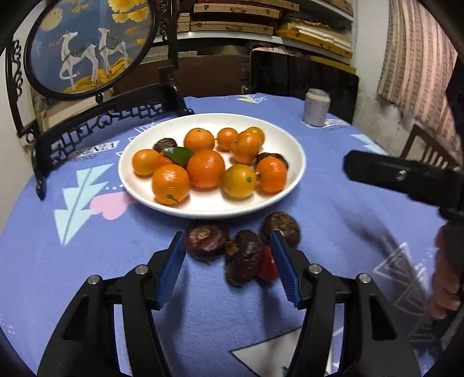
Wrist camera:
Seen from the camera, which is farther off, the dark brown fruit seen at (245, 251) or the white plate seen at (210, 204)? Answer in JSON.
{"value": "white plate"}
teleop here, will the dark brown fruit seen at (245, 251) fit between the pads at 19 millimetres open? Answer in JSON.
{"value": false}
